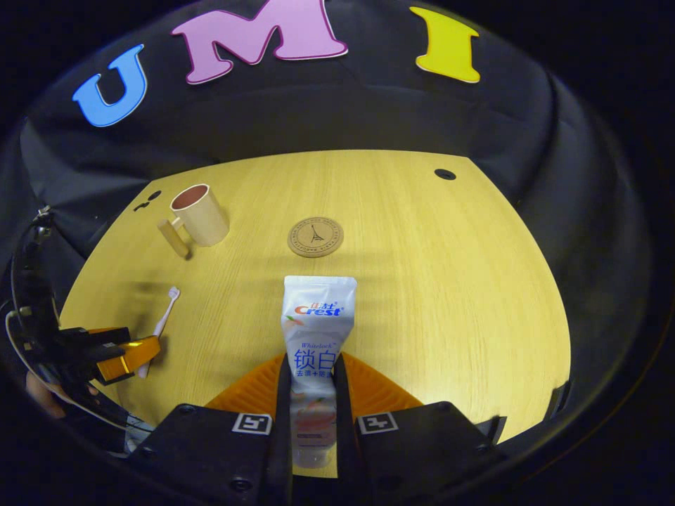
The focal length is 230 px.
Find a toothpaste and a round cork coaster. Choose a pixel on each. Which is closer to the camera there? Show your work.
Toothpaste: pixel (313, 343), depth ≈ 11.9 cm
Round cork coaster: pixel (317, 234), depth ≈ 37.9 cm
Comparison: 11.9 < 37.9
Answer: toothpaste
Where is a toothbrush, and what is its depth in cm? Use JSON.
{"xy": [173, 290], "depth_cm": 33.3}
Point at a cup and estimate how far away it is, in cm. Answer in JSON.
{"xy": [195, 208], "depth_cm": 33.3}
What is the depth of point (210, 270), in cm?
36.3
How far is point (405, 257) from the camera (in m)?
0.321
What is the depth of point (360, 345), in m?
0.247
